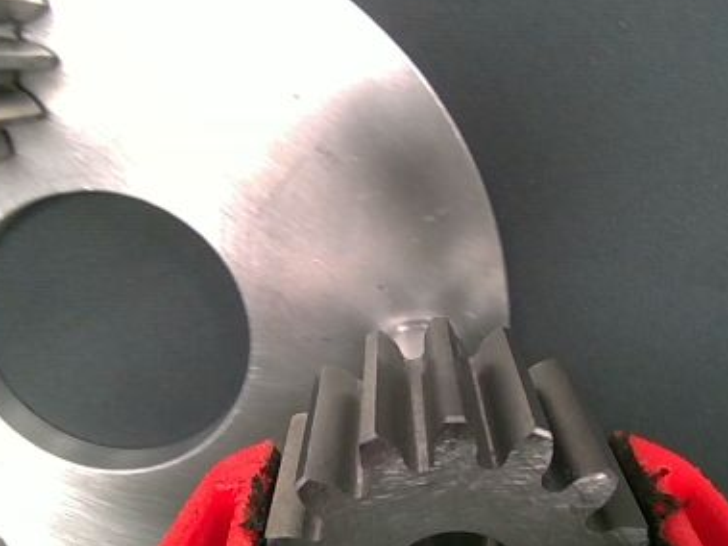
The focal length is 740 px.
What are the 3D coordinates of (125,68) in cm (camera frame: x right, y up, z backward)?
(-3.7, 3.2, -11.6)

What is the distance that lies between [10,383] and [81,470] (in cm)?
2.1

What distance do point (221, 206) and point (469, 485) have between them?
6.6cm

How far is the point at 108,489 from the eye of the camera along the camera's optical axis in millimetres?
136

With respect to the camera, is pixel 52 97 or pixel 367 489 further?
pixel 52 97

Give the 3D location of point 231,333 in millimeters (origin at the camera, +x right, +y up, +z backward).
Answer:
(-24, -11, -133)

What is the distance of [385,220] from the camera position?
12.2 centimetres

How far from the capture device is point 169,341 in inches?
5.29

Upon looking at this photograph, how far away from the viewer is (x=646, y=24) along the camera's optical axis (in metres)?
0.119

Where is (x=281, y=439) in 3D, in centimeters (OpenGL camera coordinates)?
(-1.5, -3.0, -13.3)

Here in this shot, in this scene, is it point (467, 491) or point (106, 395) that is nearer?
point (467, 491)

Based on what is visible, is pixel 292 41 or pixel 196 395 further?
pixel 196 395

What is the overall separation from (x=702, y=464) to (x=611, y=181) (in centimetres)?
5.8

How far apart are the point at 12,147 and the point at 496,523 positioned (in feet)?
0.309

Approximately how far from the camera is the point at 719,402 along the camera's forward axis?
0.445 ft

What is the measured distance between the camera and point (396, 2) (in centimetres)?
11.9

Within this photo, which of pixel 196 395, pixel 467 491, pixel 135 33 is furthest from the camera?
pixel 196 395

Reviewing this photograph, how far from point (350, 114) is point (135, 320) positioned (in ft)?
0.176

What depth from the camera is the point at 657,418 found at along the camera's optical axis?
0.447 feet

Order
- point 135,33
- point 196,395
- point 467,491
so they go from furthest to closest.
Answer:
point 196,395
point 135,33
point 467,491

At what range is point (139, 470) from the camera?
0.443 feet

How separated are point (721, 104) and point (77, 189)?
0.107 metres

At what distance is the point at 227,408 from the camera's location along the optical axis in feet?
0.449
